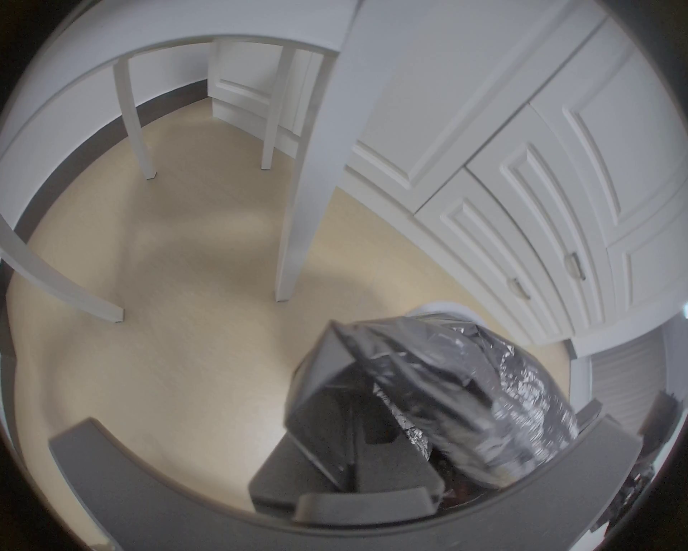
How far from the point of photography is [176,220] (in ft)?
1.01

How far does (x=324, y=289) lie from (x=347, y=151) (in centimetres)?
31.1

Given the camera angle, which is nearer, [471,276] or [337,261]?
[337,261]

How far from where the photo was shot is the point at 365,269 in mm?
444

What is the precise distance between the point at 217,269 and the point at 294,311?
6.67 inches

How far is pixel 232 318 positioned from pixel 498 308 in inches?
31.19

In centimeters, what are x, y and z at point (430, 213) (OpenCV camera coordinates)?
(22.0, -16.0, 43.5)

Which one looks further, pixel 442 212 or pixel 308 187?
pixel 442 212

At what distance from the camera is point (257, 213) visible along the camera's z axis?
1.278ft

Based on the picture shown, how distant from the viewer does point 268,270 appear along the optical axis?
0.35 metres

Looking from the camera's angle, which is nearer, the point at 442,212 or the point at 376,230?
the point at 442,212

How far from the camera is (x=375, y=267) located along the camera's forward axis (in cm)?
45.7

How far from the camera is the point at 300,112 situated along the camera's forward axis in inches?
14.37

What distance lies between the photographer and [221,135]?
17.45 inches

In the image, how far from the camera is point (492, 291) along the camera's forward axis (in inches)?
19.96

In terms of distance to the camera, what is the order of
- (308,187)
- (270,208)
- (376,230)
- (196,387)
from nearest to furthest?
1. (308,187)
2. (196,387)
3. (270,208)
4. (376,230)

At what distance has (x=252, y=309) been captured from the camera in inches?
12.40

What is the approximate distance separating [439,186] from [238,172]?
1.657ft

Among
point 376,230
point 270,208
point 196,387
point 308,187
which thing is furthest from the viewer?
point 376,230

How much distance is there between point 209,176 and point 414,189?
52.0cm

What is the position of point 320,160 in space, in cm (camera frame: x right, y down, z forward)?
(-1.3, -6.5, 9.4)

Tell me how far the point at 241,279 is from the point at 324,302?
16.8 centimetres

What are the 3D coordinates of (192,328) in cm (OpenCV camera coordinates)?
(-26.4, 9.0, 26.2)
